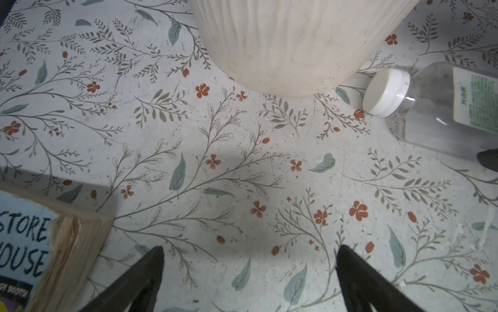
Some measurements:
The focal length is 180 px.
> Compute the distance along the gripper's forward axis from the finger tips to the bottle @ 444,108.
Approximately 3.2 inches
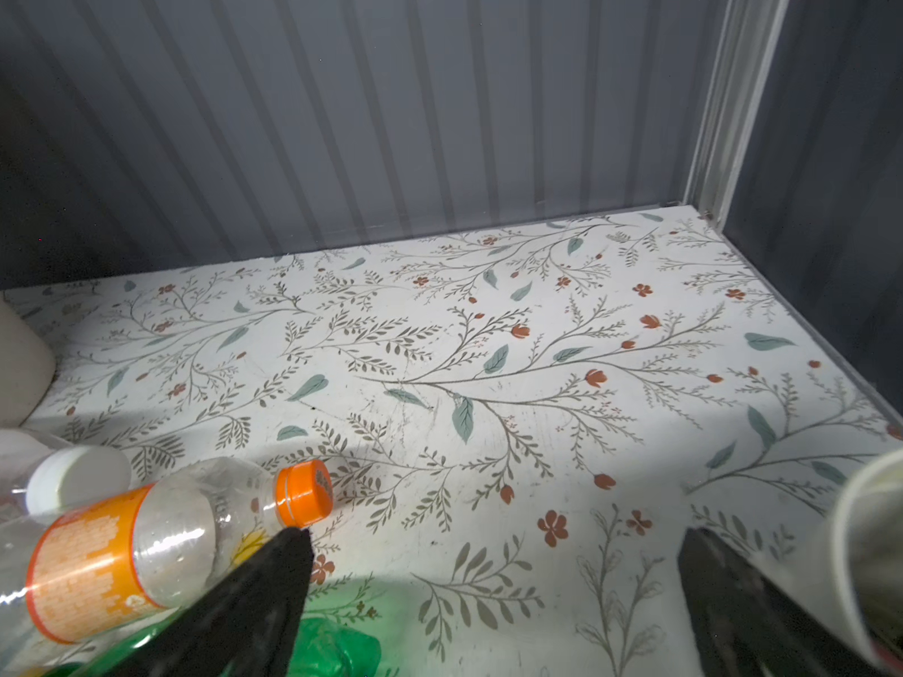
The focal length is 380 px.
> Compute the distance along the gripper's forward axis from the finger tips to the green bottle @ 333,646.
Approximately 1.0 inches
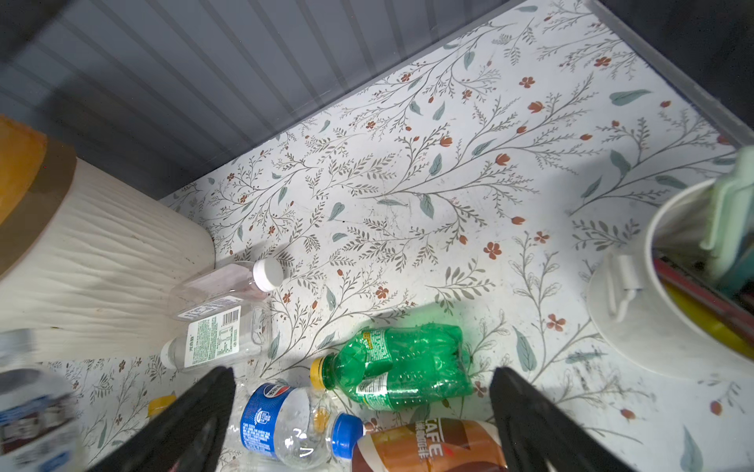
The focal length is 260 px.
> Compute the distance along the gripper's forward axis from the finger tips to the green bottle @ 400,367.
Approximately 3.8 inches
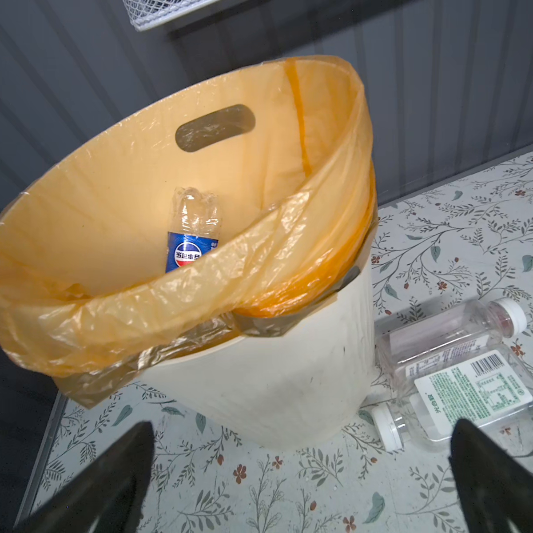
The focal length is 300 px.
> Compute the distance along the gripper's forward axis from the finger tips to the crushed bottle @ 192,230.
Approximately 9.2 inches
